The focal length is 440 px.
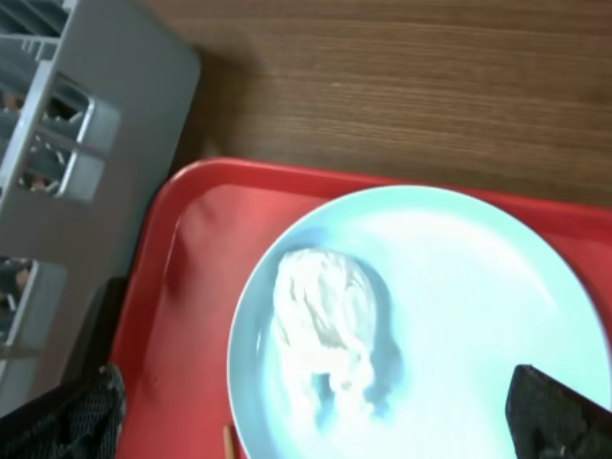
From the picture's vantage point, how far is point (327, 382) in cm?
23.9

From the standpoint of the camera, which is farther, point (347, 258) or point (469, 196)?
point (347, 258)

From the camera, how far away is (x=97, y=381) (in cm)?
8.6

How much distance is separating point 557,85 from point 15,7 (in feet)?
1.133

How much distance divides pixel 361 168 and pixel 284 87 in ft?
0.258

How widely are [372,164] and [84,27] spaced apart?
169mm

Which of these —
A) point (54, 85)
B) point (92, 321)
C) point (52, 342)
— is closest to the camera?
point (54, 85)

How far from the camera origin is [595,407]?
0.072 metres

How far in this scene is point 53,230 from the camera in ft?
0.761

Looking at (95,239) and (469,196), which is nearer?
(469,196)

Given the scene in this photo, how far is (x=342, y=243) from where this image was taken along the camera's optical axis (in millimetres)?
247

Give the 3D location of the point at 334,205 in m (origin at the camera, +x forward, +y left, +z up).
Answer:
(0.240, -0.016, 0.013)

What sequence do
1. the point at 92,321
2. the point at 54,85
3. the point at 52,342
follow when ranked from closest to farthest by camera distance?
the point at 54,85, the point at 52,342, the point at 92,321

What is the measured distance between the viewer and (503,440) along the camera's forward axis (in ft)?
0.685

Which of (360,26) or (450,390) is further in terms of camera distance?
(360,26)

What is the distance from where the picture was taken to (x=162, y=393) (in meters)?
0.271

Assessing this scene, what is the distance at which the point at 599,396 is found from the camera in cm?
18.9

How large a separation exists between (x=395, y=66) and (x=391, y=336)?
162 millimetres

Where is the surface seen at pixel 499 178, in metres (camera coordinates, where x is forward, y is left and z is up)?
(0.239, -0.107, 0.028)

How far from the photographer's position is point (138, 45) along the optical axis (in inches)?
9.96

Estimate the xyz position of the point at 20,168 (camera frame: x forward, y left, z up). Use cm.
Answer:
(21.0, 13.6, 2.9)

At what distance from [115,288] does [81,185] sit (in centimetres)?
7.0

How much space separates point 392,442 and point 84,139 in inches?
9.00
